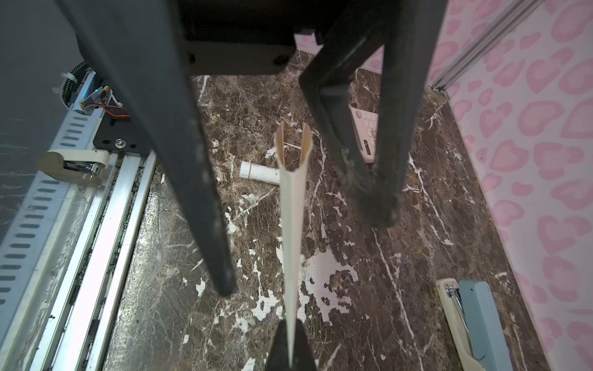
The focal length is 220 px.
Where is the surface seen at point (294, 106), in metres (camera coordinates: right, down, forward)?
(-0.006, -0.155, 0.464)

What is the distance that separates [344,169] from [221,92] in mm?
401

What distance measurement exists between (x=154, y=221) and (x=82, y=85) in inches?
9.83

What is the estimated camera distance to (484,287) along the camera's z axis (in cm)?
34.8

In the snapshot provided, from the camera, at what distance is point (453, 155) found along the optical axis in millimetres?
570

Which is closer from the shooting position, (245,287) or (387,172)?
(387,172)

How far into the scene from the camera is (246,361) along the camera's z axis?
0.878 ft

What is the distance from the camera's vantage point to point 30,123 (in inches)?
11.55

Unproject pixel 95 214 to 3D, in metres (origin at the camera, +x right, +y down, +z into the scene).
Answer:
(-0.265, 0.035, 0.278)

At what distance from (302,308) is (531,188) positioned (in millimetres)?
557

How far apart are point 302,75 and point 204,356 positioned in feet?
1.01

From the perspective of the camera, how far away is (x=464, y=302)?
35.5 cm

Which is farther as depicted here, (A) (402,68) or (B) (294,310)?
(B) (294,310)

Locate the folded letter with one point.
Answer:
(290, 230)

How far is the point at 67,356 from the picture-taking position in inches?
8.67

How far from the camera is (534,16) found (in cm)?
53.5

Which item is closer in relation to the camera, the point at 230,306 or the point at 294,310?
the point at 294,310

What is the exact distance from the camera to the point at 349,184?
0.09 metres
